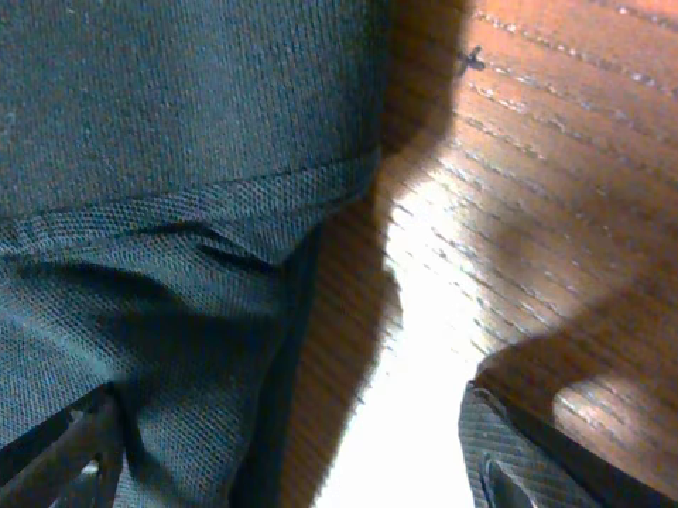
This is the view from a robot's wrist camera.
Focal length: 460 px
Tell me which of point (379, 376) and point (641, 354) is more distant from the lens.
Point (379, 376).
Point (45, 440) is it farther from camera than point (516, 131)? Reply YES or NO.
NO.
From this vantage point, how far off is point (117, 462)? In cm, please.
8.8 centimeters.
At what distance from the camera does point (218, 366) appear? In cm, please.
8.5 centimeters.
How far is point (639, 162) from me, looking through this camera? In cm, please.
7.8 centimeters.
